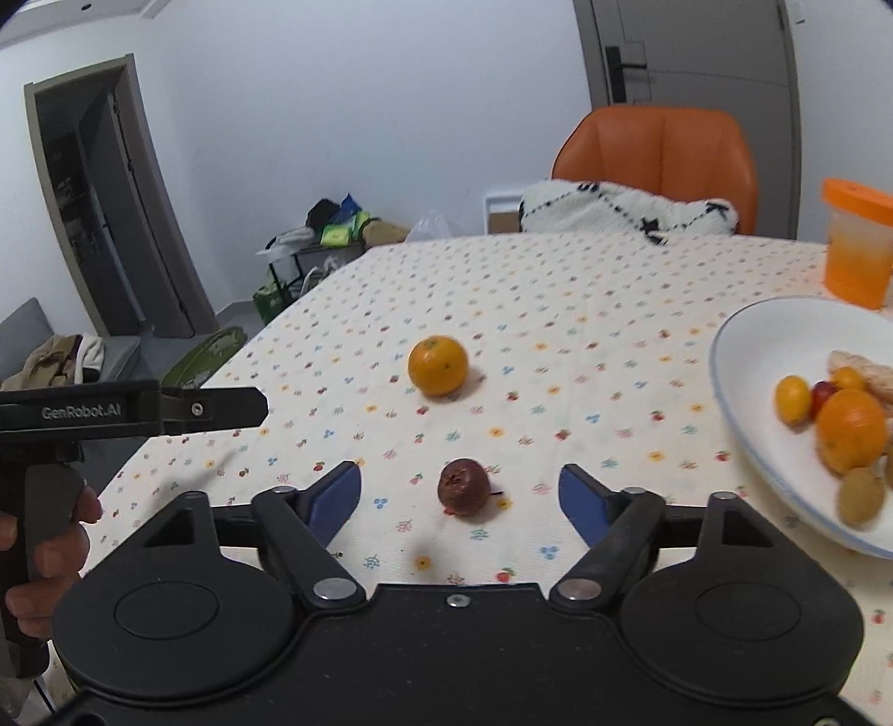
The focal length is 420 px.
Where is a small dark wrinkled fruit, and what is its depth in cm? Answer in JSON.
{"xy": [464, 485], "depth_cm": 18.0}
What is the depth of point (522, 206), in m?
0.868
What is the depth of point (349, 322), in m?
0.387
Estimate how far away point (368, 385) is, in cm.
29.5
